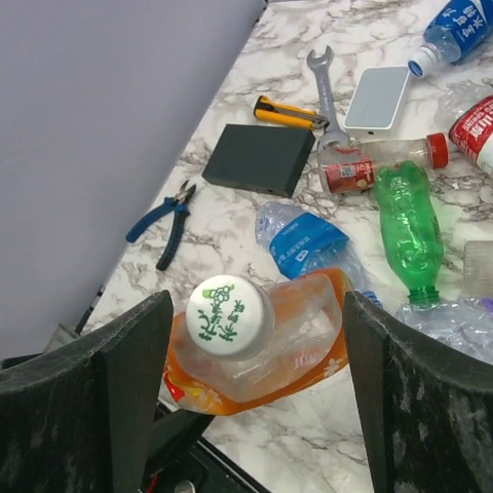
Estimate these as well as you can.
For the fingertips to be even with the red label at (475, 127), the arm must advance 29 cm.
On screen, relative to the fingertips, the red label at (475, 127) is higher.
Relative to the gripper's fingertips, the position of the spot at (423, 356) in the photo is lower.
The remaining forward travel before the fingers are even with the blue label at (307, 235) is 25 cm.
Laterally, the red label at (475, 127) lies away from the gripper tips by 22 cm to the right.
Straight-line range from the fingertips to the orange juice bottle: 2 cm.
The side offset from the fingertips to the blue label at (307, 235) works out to 5 cm to the right.
